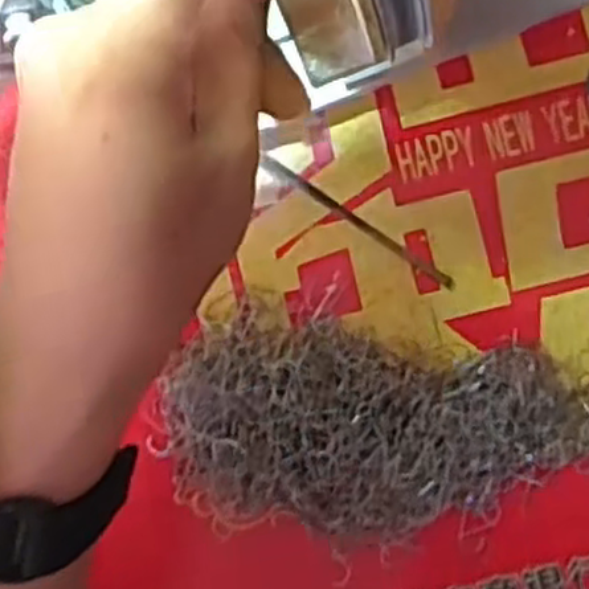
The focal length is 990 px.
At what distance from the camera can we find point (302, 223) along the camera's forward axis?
1.414 ft

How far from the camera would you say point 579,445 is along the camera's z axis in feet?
1.335

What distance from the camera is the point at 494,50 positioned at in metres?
0.424

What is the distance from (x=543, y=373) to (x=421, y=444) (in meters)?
0.060

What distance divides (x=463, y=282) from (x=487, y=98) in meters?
0.080

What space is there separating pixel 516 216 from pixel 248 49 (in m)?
0.174

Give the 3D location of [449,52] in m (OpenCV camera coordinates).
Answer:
(0.068, -0.106, 0.426)

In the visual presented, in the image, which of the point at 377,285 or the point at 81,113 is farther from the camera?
the point at 377,285

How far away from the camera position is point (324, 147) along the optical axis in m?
0.427

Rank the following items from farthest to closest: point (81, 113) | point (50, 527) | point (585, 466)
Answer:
point (585, 466), point (50, 527), point (81, 113)

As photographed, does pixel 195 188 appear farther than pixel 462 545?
No

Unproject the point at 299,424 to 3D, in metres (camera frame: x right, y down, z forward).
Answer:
(0.002, 0.053, 0.411)

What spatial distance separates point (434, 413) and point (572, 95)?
147mm

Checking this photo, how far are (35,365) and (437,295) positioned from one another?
0.190m

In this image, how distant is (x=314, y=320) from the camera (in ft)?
1.398

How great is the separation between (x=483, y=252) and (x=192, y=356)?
13.2cm

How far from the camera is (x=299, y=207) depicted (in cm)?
43.0

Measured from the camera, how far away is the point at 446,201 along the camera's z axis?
0.422m

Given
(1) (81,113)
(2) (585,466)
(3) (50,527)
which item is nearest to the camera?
(1) (81,113)

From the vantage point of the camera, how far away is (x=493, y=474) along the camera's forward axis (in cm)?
40.8

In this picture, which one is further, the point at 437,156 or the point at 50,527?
the point at 437,156

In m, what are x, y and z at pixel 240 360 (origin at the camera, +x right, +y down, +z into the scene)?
(-0.023, 0.028, 0.422)

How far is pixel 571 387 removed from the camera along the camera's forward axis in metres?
0.409
